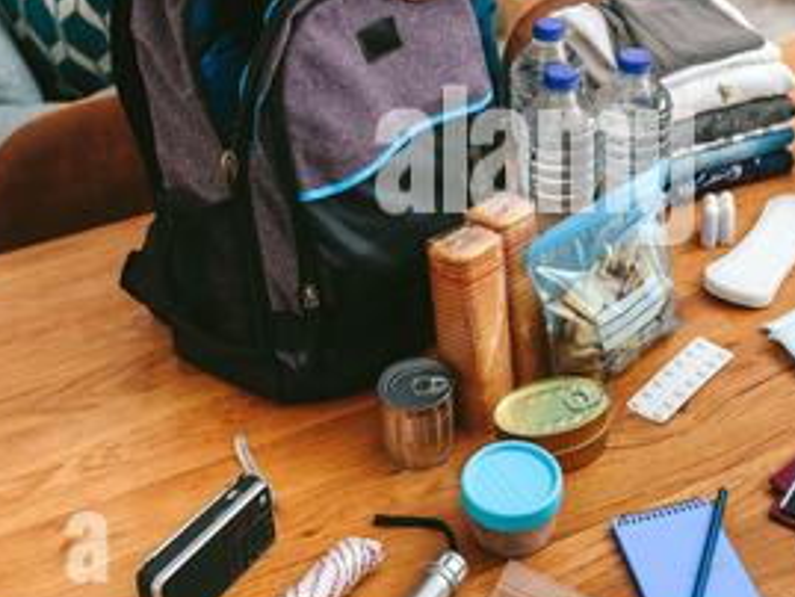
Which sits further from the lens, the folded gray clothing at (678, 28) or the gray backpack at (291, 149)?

folded gray clothing

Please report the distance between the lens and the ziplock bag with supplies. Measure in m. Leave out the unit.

1.64

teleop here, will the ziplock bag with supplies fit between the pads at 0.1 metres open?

No.

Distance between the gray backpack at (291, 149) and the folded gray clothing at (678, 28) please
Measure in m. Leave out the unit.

0.48

